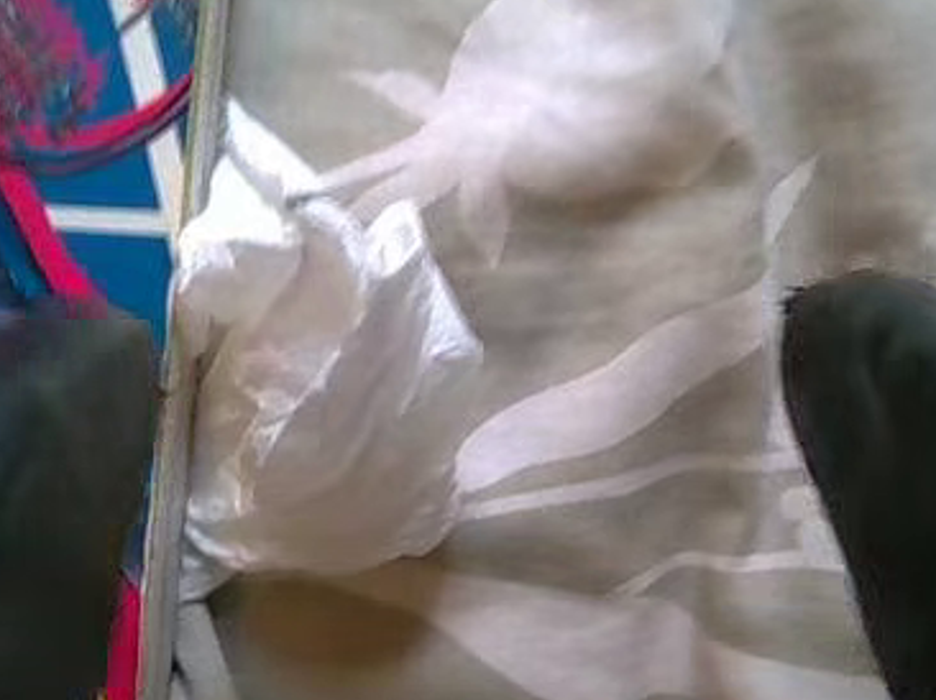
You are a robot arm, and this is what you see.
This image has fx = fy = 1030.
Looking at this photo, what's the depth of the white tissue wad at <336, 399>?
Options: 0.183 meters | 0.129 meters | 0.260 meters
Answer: 0.129 meters
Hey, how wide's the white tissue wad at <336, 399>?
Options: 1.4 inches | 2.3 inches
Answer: 1.4 inches
